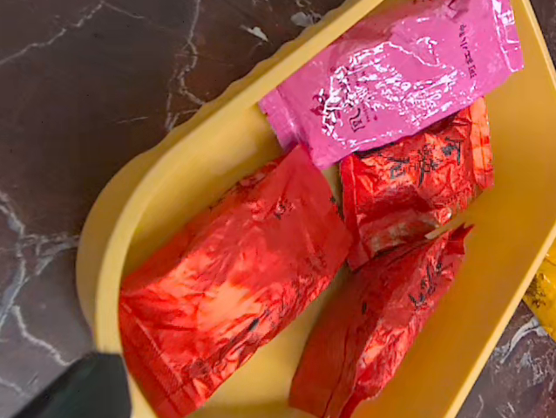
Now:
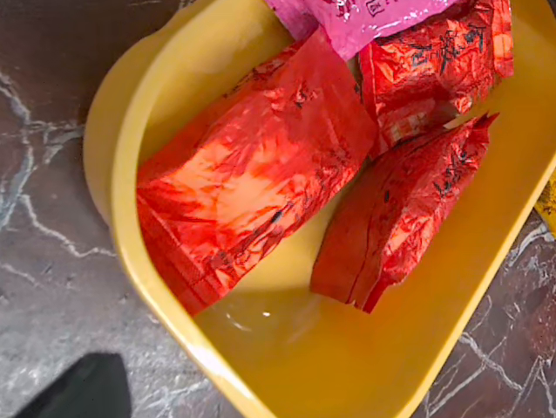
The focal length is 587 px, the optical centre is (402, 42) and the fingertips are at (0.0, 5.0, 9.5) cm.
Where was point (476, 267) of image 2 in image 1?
[454, 378]
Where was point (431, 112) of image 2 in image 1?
[411, 222]
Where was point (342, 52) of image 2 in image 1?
[322, 163]
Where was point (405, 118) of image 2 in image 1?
[385, 228]
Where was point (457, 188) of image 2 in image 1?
[432, 300]
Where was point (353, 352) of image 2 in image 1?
out of view
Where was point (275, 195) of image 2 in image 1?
[253, 304]
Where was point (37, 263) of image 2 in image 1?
[24, 372]
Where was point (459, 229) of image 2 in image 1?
[436, 339]
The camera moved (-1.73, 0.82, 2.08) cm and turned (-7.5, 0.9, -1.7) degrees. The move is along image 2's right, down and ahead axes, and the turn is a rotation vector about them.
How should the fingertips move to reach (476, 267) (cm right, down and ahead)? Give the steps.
In image 1: (454, 378)
Lens distortion: small
With the camera's turn undone = (454, 378) rotated by (7.5, -0.9, 1.7) degrees = (434, 283)
Parallax in x = 434 − 476 = -42 px
Pixels from centre = 434 − 402 = 32 px
Depth = (focal length × move right − pixels from centre × move ahead) ÷ parallax = (587 × (-1.73) − 32 × 2.08) ÷ (-42) = (-1015.51 − 66.56) ÷ (-42) = -1082.07 ÷ (-42) = 25.8 cm
Right of the camera ≈ 3.3 cm
Down from the camera ≈ 9.2 cm
Offset = (right, down, depth) − fingertips = (3.3, 9.2, 25.8) − (0.0, 5.0, 9.5) = (3.3, 4.2, 16.3) cm
Between the fingers? no
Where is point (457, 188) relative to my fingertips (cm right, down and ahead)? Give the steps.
In image 1: (432, 300)
Lens distortion: small
With the camera's turn undone = (432, 300) rotated by (7.5, -0.9, 1.7) degrees = (415, 213)
Parallax in x = 415 − 457 = -42 px
Pixels from centre = 415 − 402 = 13 px
Depth = (focal length × move right − pixels from centre × move ahead) ÷ parallax = (587 × (-1.73) − 13 × 2.08) ÷ (-42) = (-1015.51 − 27.04) ÷ (-42) = -1042.55 ÷ (-42) = 24.8 cm
Right of the camera ≈ 2.4 cm
Down from the camera ≈ 5.8 cm
Offset = (right, down, depth) − fingertips = (2.4, 5.8, 24.8) − (0.0, 5.0, 9.5) = (2.4, 0.8, 15.3) cm
Between the fingers? no
